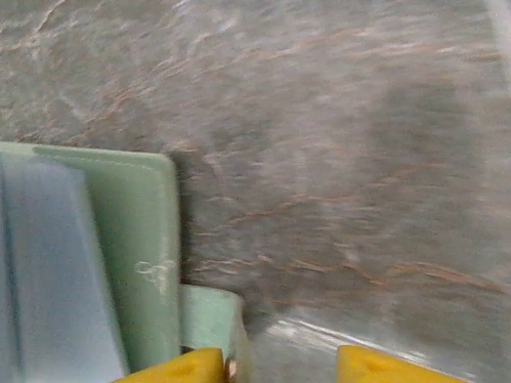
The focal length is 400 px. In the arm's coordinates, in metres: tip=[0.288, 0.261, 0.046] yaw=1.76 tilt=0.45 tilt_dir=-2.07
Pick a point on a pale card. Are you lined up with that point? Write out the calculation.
Pale card: at (49, 269)
Where the gripper would land: (309, 320)
Gap right in the image ~ -0.069 m
Gap up in the image ~ 0.015 m
Image right, in the arm's axes = (cos(yaw), sin(yaw)) = (cos(1.76), sin(1.76)) = (-0.188, 0.982)
Image up, in the arm's axes = (-sin(yaw), cos(yaw)) = (-0.982, -0.188)
Move = gap right * image right + gap up * image up = -0.069 * (-0.188, 0.982) + 0.015 * (-0.982, -0.188) = (-0.002, -0.071) m
New position = tip + move = (0.288, 0.261) + (-0.002, -0.071) = (0.286, 0.190) m
Length of the move = sqrt((-0.002)**2 + (-0.071)**2) = 0.071 m
Lined up (within 0.02 m)? 0.071 >= 0.02, so no
